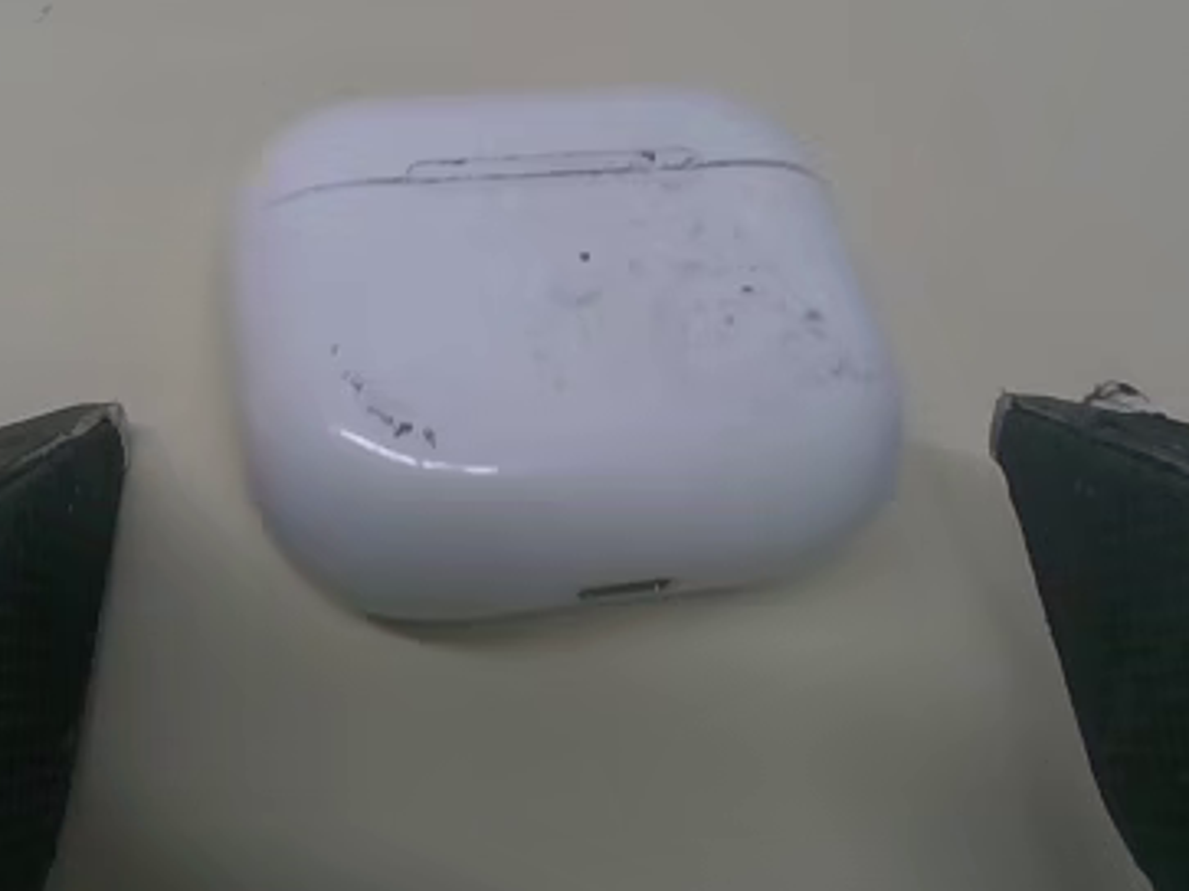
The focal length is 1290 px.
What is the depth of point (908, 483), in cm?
10.9
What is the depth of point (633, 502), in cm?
9.2
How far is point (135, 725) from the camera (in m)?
0.092
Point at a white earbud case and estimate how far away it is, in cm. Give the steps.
Pixel: (558, 348)
Opposite edges: (230, 374), (881, 331)
Apparent size = √((881 − 230)² + (374 − 331)²) = 652 px
Physical size ≈ 5.0 cm
Distance = focal length × physical size ÷ apparent size = 1290 × 5.0 ÷ 652 = 9.9 cm
